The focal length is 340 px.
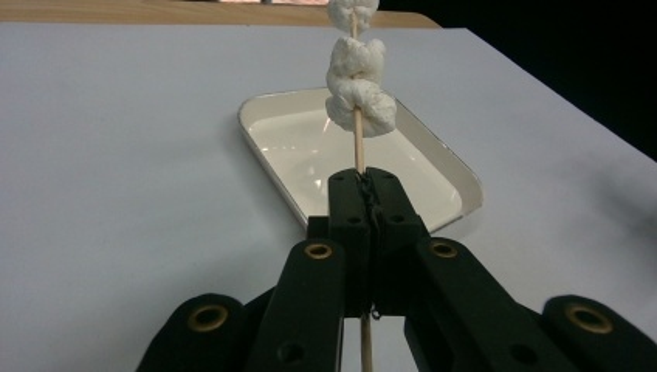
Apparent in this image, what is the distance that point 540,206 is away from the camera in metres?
0.291

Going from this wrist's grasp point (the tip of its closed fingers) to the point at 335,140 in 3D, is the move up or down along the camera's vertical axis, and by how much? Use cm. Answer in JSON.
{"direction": "up", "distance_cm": 4.4}

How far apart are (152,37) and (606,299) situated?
41.8 centimetres

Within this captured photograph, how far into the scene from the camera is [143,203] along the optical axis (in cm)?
18.7

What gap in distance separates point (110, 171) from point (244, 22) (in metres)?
0.279

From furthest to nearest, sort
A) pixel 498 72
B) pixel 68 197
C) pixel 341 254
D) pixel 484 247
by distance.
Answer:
pixel 498 72, pixel 484 247, pixel 68 197, pixel 341 254

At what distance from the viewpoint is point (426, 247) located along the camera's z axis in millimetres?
73

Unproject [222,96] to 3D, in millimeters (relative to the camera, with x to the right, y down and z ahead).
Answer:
(-85, -72, 269)

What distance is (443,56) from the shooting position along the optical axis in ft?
1.504

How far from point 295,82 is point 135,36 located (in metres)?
0.143

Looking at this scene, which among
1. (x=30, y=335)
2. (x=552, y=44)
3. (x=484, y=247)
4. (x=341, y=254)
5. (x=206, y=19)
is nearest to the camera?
(x=341, y=254)

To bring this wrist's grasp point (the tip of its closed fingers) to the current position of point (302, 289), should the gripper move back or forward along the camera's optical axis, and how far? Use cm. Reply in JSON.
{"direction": "back", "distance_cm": 5.4}

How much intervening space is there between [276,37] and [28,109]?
0.755ft

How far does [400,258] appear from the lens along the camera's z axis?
0.078m

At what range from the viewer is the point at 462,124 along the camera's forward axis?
34.8 cm

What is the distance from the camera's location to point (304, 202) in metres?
0.218

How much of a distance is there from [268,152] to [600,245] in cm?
28.3

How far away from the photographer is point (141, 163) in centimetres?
20.5

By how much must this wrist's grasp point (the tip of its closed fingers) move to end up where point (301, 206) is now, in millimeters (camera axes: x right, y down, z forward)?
(-27, 6, 101)

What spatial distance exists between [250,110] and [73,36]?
6.37 inches

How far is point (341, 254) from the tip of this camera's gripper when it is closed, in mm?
44

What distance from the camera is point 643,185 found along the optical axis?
37.5cm

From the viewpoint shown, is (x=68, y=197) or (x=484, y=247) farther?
(x=484, y=247)

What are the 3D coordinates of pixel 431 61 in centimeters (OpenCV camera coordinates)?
(13.4, -16.3, 43.5)

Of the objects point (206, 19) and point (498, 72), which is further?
point (498, 72)

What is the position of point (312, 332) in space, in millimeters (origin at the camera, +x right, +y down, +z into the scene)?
(-2, 22, 50)

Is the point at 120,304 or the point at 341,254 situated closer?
the point at 341,254
